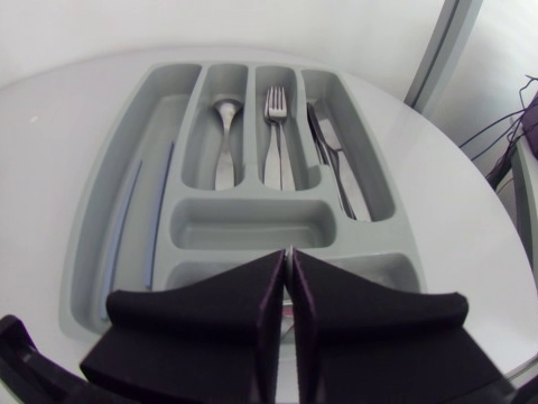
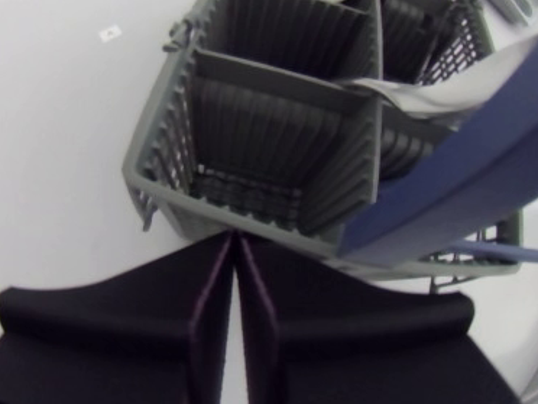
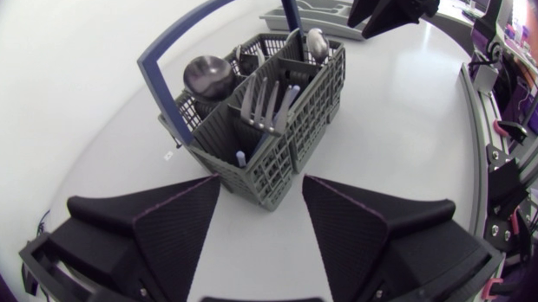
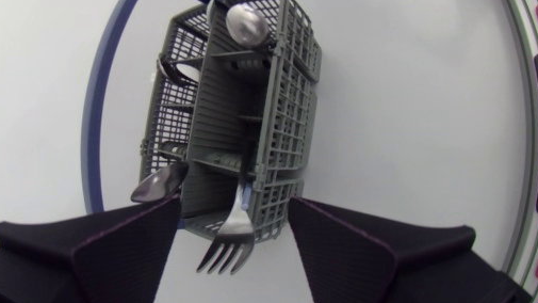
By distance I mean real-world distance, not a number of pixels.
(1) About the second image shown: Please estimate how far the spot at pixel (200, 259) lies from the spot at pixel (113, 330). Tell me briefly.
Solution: approx 38 mm
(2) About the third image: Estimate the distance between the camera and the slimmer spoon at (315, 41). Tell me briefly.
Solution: About 192 mm.
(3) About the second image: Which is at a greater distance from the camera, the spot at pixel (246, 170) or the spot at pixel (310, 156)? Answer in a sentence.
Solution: The spot at pixel (246, 170) sits farther back.
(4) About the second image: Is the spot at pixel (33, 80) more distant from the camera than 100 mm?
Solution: Yes
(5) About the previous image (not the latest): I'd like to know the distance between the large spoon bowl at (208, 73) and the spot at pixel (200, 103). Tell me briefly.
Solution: Approximately 94 mm.
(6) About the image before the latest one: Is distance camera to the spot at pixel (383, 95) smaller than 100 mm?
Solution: No
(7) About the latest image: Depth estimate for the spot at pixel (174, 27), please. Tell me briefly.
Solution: Close to 241 mm.
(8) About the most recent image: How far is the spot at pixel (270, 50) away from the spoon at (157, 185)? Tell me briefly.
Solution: About 135 mm.
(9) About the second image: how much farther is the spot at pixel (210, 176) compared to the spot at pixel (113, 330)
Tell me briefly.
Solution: Roughly 171 mm.
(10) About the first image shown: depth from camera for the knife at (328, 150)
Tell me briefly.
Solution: Roughly 295 mm.
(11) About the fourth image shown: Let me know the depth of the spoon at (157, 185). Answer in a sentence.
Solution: The spoon at (157, 185) sits about 155 mm away.
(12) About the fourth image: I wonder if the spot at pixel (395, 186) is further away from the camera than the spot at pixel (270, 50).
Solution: Yes
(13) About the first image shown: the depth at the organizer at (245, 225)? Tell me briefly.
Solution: 215 mm, roughly.
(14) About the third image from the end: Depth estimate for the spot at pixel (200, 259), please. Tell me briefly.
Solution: 76 mm or so.
